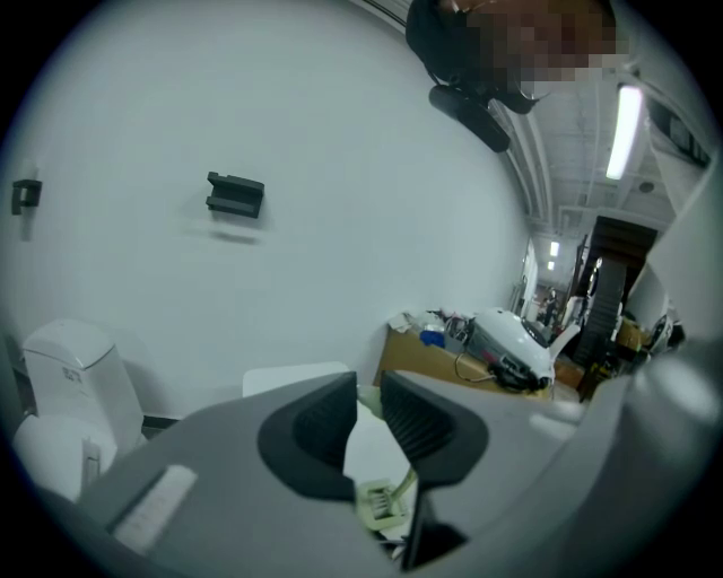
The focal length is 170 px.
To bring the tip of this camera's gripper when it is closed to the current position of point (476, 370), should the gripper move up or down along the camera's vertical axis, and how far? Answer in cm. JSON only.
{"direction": "down", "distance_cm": 26.0}

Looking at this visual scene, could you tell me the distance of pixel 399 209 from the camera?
2.598 feet

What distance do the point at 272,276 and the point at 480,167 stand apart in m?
1.802

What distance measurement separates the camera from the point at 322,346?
779 millimetres

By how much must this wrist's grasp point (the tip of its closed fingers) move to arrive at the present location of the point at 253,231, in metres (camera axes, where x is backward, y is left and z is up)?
(-0.401, 0.399, 0.255)

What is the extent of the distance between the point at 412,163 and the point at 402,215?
305 mm

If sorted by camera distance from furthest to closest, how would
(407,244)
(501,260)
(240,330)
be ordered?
(501,260) → (407,244) → (240,330)

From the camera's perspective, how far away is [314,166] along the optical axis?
0.546 m

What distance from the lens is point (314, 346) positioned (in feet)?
2.480

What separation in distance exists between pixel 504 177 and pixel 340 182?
2.155 meters

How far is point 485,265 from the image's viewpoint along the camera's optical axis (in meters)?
1.507

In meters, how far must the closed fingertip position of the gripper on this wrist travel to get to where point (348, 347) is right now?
0.801

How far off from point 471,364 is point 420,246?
65.7cm

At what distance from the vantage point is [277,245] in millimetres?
566

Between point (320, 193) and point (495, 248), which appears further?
point (495, 248)

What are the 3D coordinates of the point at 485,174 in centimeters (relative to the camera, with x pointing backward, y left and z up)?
(-120.4, -110.4, 107.6)

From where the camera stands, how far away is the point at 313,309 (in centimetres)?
70.6

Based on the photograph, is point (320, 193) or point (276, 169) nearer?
point (276, 169)

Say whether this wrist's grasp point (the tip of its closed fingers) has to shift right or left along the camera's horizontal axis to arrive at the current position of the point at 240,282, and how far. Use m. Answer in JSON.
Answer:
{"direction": "left", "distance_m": 0.461}

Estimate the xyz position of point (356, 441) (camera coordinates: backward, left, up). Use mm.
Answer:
(-376, 27, -422)

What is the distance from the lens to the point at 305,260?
25.00 inches

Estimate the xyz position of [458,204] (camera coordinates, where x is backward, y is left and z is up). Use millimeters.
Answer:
(-1042, -649, 602)

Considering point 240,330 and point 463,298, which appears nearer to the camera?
point 240,330

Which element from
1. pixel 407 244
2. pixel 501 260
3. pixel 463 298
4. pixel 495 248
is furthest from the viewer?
pixel 501 260

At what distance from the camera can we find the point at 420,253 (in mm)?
945

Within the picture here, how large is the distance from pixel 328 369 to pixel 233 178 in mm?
741

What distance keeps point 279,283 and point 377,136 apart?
2.607 feet
